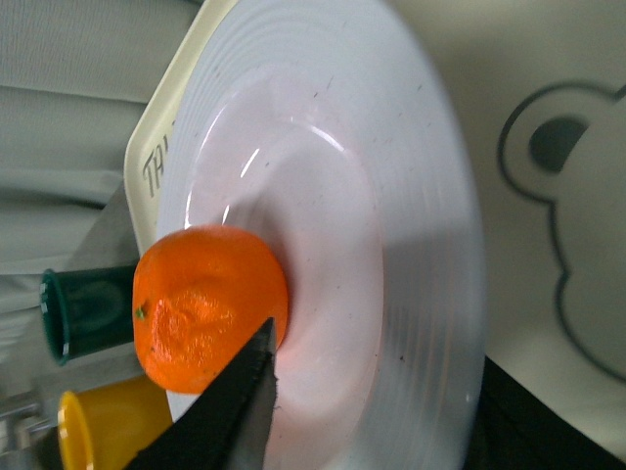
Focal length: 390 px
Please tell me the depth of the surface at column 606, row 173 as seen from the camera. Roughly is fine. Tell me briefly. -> That's 11 centimetres.
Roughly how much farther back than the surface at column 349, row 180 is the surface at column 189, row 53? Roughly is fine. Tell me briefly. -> The surface at column 189, row 53 is 9 centimetres farther back.
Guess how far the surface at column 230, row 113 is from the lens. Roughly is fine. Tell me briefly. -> Approximately 18 centimetres.
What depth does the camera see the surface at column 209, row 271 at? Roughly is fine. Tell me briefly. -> Looks like 16 centimetres.
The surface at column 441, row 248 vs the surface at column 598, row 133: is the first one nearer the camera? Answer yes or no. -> Yes.
